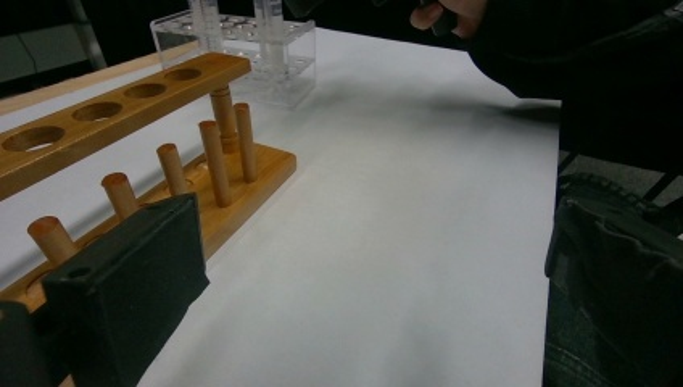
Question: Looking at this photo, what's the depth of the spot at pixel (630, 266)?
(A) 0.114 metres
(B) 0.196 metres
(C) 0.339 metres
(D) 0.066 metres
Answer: D

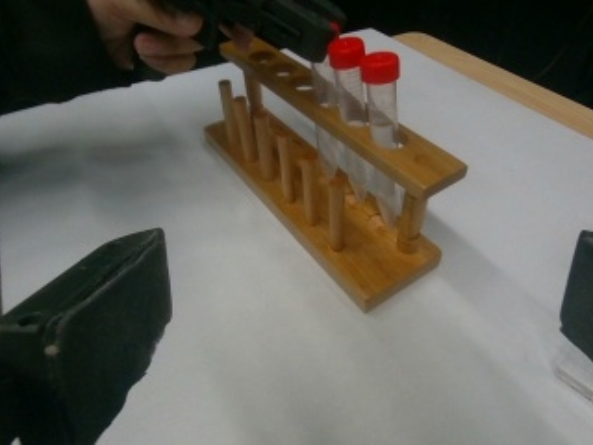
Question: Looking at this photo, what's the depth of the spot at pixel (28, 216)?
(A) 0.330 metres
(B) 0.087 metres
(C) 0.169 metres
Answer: A

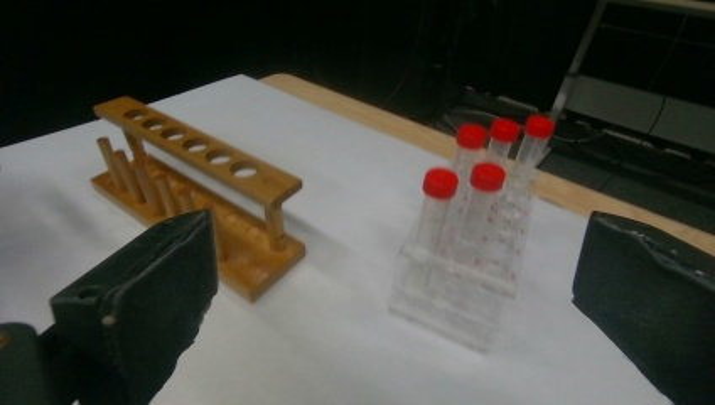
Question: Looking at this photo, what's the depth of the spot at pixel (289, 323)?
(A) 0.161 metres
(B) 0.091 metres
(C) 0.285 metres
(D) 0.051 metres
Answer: C

